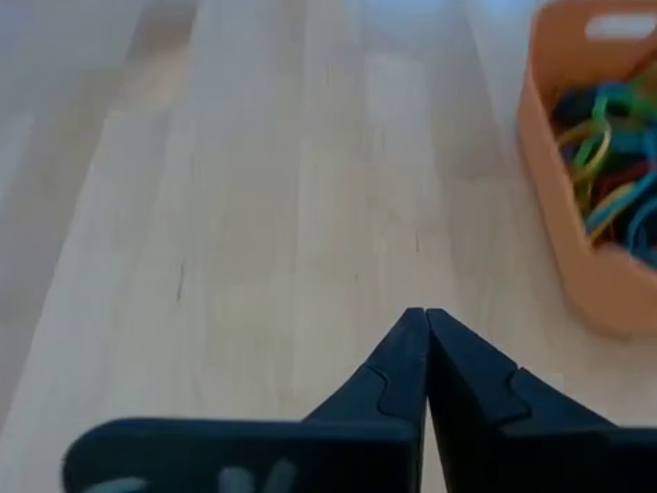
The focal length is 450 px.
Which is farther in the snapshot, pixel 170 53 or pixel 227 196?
pixel 170 53

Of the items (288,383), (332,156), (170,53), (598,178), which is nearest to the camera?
(288,383)

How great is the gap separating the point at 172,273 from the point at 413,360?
22.1 centimetres

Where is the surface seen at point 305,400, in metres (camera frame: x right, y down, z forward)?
(-0.011, 0.078, 0.229)

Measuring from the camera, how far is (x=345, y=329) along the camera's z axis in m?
0.25

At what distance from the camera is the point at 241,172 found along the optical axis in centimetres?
30.3

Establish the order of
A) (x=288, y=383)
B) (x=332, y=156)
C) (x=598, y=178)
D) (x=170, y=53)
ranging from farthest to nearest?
(x=170, y=53) > (x=332, y=156) > (x=598, y=178) > (x=288, y=383)

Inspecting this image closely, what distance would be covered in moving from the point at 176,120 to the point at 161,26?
11.2 cm

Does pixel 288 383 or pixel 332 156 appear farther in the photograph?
pixel 332 156

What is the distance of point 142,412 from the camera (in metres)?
0.23

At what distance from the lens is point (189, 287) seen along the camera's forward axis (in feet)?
0.86

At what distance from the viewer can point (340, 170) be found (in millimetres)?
302

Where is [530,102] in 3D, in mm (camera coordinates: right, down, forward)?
(126, -90, 267)

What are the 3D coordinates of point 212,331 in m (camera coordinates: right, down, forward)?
(-0.062, 0.046, 0.250)

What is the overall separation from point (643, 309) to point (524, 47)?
254 mm

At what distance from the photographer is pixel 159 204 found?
0.29 meters

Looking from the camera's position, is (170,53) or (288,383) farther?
(170,53)

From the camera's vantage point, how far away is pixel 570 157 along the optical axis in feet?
0.90

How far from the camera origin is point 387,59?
1.165ft

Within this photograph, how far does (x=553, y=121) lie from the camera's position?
289 millimetres

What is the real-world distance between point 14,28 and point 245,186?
10.25 inches

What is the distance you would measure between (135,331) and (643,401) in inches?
10.80

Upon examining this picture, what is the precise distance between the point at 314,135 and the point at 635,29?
0.23m
